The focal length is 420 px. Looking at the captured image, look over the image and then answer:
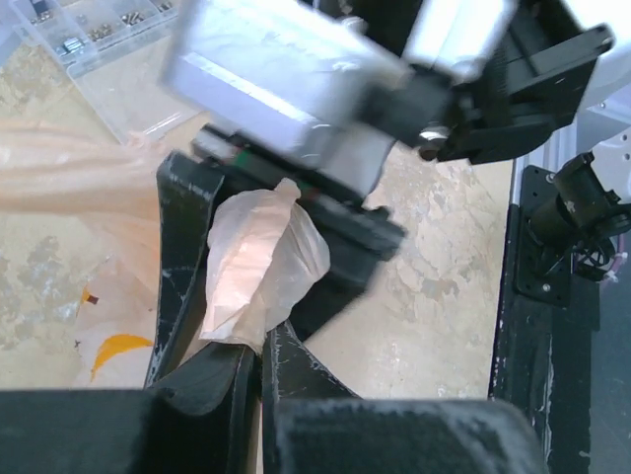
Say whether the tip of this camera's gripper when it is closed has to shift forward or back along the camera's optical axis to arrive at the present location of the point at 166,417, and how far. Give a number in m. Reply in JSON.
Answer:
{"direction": "back", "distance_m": 0.110}

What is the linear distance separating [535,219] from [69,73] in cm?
63.4

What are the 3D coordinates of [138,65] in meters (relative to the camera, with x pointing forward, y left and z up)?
(0.568, 0.245, 0.236)

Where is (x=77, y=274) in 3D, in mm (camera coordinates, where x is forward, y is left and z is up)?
(440, 258, -40)

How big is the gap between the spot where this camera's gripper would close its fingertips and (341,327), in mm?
342

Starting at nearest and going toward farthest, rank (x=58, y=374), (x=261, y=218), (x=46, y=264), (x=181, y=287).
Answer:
(x=261, y=218), (x=181, y=287), (x=58, y=374), (x=46, y=264)

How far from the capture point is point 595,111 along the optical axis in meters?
0.70

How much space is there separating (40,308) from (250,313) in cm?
41.5

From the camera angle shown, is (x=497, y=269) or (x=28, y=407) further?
(x=497, y=269)

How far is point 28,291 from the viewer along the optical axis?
1.385 feet

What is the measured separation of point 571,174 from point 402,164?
198 mm

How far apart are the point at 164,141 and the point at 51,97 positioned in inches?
6.26

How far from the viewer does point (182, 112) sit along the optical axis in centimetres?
55.3

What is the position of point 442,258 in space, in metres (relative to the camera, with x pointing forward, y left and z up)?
(0.541, -0.157, -0.027)

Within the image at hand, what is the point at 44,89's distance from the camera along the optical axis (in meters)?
0.53

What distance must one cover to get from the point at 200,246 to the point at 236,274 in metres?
0.04

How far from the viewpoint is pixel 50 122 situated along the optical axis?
0.51 m

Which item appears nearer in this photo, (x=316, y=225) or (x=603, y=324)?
(x=316, y=225)

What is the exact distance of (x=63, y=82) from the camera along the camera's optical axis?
0.54m

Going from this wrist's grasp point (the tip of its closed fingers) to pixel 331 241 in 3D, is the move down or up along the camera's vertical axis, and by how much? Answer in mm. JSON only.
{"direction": "up", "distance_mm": 24}

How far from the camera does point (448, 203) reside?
578 millimetres

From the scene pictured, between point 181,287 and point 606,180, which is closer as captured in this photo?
point 181,287

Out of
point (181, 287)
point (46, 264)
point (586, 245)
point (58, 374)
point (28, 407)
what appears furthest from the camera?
point (586, 245)

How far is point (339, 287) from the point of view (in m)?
0.14

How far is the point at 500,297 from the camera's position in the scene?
0.54 meters

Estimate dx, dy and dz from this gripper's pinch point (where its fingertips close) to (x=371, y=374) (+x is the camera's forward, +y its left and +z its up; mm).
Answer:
(316, -77, -124)

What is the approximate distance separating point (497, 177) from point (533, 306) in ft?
0.62
